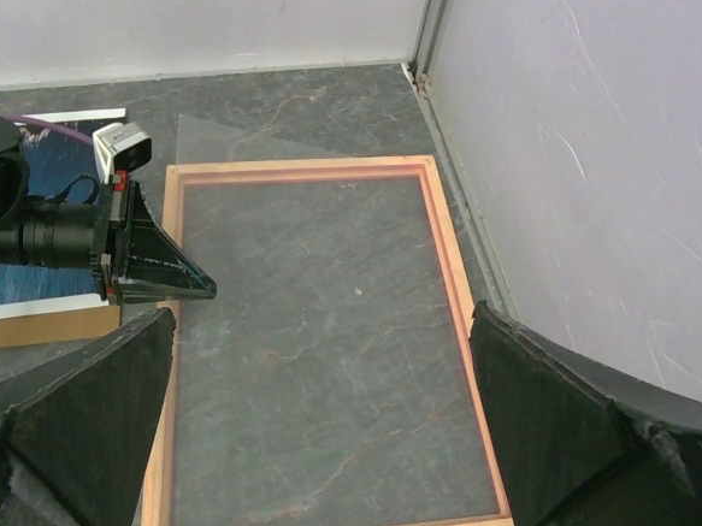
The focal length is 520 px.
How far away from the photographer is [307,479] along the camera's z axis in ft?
1.573

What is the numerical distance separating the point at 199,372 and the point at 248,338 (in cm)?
6.0

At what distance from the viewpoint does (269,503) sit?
46.5 centimetres

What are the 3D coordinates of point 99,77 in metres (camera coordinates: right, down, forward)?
(-0.359, -0.264, 0.719)

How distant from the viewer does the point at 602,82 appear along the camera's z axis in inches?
17.40

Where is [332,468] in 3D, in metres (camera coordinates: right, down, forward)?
(-0.017, 0.192, 0.487)

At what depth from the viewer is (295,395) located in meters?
0.518

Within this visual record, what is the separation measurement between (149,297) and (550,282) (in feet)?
1.310

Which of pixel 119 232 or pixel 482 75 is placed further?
pixel 482 75

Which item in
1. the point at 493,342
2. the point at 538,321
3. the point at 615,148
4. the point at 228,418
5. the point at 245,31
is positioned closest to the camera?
the point at 493,342

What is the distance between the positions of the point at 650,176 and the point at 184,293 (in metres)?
0.384

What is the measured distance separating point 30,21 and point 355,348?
23.43 inches

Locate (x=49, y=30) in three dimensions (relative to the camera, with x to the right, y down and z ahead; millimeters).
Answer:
(-401, -310, 667)

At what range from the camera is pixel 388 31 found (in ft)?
2.548

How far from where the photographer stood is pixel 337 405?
517 mm

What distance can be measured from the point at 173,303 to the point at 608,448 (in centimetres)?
52.7

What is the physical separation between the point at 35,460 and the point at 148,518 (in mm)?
424

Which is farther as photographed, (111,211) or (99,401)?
(111,211)

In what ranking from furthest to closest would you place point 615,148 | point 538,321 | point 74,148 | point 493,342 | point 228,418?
point 74,148 > point 538,321 > point 228,418 > point 615,148 > point 493,342

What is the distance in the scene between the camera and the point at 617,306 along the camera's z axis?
1.508ft

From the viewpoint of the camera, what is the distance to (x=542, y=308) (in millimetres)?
578

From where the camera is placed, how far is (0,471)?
6.8 cm
